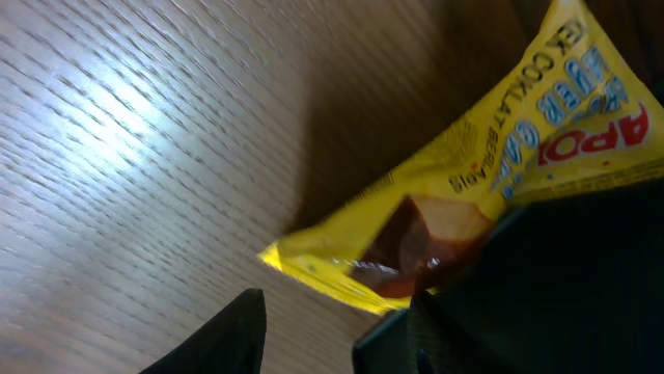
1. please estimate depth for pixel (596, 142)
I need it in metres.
approx. 0.082 m
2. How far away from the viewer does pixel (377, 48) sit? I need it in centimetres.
approx. 9.3 cm
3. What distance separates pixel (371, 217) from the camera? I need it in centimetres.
approx. 9.4 cm
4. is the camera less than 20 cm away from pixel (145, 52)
yep
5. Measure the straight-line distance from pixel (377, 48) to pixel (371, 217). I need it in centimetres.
approx. 4.7 cm
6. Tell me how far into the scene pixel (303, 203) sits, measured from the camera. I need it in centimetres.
approx. 11.2 cm
